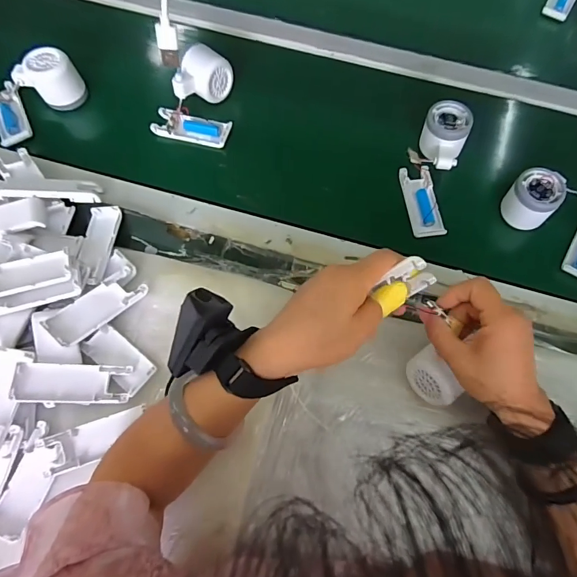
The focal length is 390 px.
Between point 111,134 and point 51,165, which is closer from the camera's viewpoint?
point 51,165

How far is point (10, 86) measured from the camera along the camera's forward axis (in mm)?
608

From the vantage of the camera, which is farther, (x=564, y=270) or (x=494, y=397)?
(x=564, y=270)

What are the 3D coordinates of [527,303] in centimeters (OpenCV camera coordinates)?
(28.5, 1.9, 42.9)

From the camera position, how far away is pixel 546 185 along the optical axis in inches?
17.54

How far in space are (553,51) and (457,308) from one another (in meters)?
0.62

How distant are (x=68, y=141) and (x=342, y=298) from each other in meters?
0.56

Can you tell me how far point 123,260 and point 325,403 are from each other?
0.954 ft

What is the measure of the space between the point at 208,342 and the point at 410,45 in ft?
2.36

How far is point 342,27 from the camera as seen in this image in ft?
2.51

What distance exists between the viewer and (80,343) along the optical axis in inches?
17.21

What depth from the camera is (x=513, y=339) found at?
28.6 centimetres

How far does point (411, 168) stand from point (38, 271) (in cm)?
45.5

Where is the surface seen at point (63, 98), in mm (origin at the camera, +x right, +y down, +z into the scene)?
(-303, -254, 594)

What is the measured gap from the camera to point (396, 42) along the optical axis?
742 millimetres

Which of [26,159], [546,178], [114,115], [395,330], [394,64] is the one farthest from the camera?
[114,115]

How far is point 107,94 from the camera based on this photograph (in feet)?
2.19

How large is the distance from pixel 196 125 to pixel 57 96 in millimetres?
189

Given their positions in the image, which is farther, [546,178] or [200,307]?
[546,178]

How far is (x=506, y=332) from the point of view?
0.29 metres

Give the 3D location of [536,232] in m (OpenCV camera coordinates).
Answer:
(0.323, -0.071, 0.476)

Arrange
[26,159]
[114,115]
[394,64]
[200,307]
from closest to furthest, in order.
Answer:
1. [200,307]
2. [26,159]
3. [394,64]
4. [114,115]

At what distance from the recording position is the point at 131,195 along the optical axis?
1.769 ft
